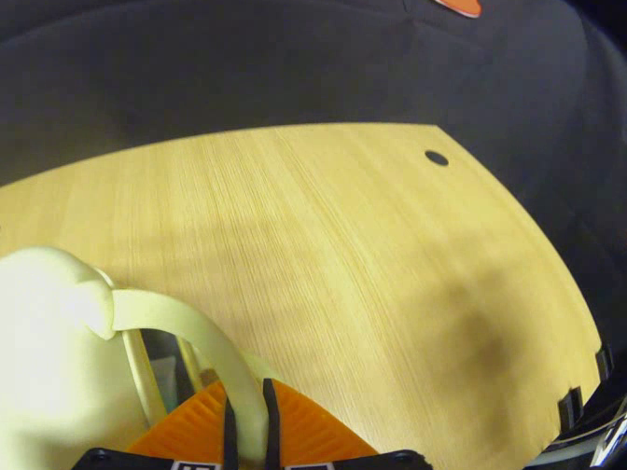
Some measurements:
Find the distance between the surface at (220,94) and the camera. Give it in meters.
Roughly 0.402 m.
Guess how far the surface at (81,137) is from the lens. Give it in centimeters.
35.0 cm, roughly.
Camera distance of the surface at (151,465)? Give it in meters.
0.051 m or so.
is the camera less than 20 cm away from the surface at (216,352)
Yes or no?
yes
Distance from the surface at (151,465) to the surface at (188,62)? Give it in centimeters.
It comes to 46.5 cm.
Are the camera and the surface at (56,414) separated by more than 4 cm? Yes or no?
yes
